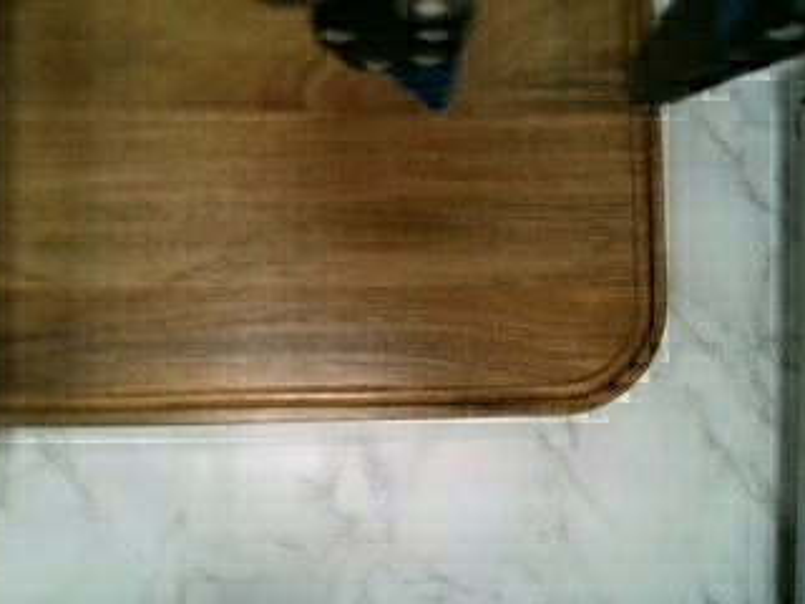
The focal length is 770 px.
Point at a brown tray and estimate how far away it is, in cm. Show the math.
Pixel: (272, 247)
Edge pixels: (311, 46), (311, 419)
Size in pixels = 419 - 46 = 373 px
Real size ≈ 18.2 cm
Distance from the camera = focal length × real size / size in pixels = 770 × 18.2 / 373 = 37.6 cm
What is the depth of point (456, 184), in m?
0.383
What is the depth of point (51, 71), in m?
0.370
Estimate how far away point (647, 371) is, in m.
0.389
